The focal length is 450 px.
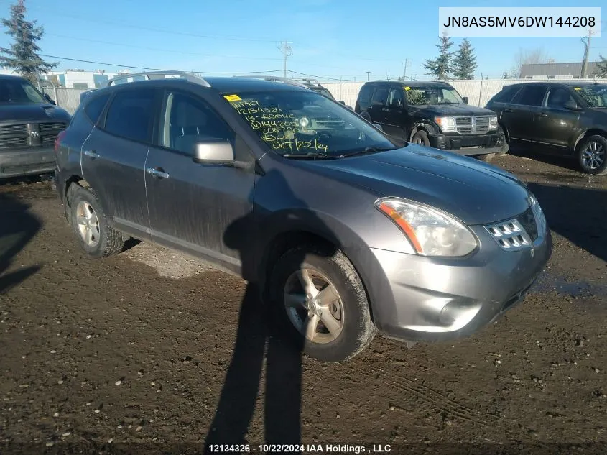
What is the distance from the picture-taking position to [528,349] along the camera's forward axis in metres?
3.10

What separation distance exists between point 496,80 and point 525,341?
26.9 meters

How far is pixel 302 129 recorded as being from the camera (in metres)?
3.45

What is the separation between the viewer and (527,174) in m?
9.17

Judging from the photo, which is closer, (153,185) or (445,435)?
(445,435)

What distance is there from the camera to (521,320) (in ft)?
11.4

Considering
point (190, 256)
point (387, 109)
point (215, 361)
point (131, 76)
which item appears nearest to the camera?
point (215, 361)

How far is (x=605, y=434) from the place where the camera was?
2.35 m

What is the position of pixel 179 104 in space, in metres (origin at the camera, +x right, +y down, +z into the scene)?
(-0.98, -0.98, 3.62)

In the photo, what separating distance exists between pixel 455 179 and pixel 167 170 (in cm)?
211

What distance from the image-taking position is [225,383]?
278 cm

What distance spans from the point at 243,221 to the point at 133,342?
1.17 m

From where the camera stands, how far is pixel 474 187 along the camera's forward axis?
9.21 feet

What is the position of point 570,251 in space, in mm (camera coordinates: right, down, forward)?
(2887, 256, 4910)

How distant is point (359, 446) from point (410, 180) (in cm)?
152

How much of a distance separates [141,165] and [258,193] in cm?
130

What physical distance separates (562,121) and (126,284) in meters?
9.19

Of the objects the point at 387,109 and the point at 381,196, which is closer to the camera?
the point at 381,196

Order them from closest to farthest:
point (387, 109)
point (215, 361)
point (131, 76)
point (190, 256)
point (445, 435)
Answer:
point (445, 435) → point (215, 361) → point (190, 256) → point (131, 76) → point (387, 109)

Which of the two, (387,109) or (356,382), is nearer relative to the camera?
(356,382)

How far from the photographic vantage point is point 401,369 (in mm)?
2914

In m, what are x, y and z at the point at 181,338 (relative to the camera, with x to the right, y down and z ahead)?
(-0.88, 0.80, 3.27)

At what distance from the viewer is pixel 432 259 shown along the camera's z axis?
2.41 metres
